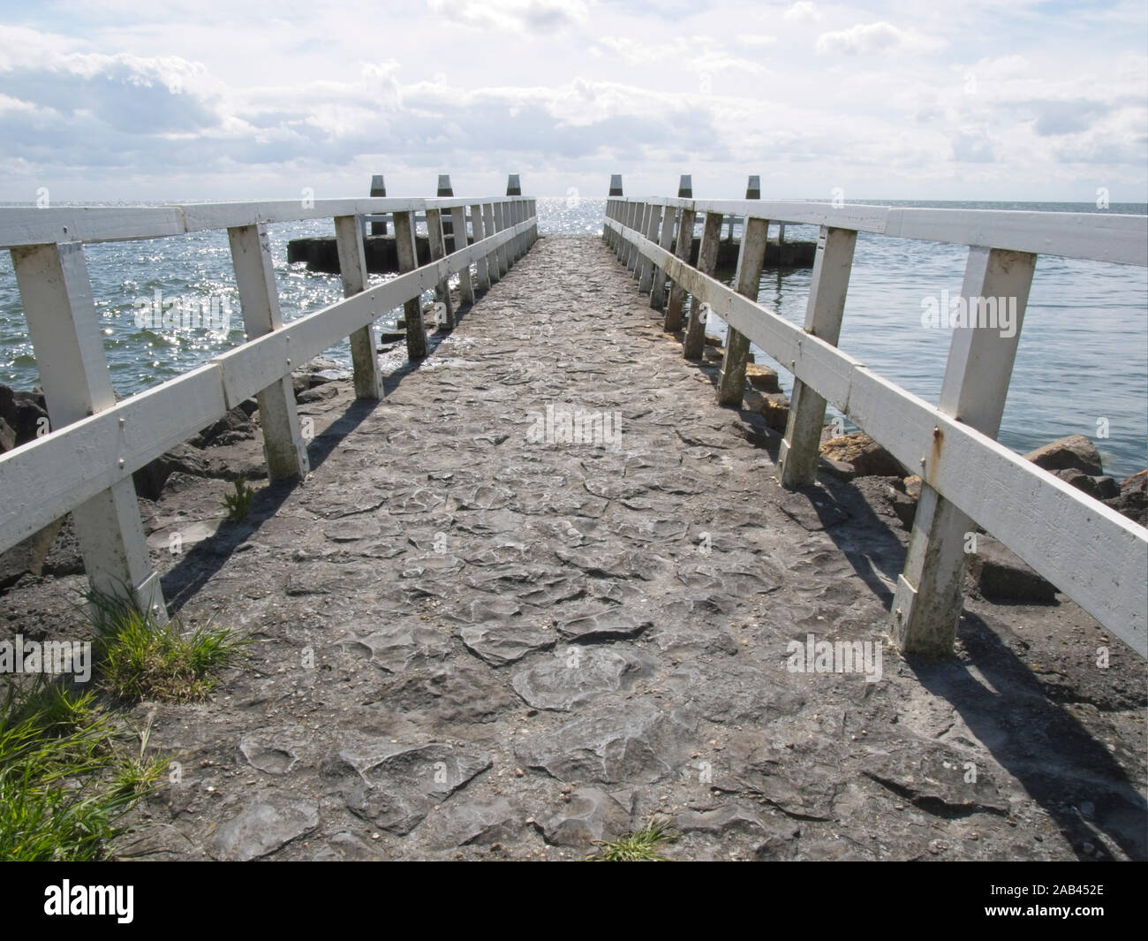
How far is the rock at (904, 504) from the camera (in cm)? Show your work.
Endpoints: (916, 478), (907, 530)
Physical size: about 30.0 cm
Size in the image = sqrt((916 - 907)^2 + (530 - 478)^2) = 53 px
Focal length: about 810 px
Distance = focal length * physical size / size in the image = 810 * 30.0 / 53 = 458.5 cm
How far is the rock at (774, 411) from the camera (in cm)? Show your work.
Endpoints: (782, 393), (782, 434)
Physical size: about 34.2 cm
Size in the image = 434 - 393 = 41 px
Distance = focal length * physical size / size in the image = 810 * 34.2 / 41 = 675.7 cm
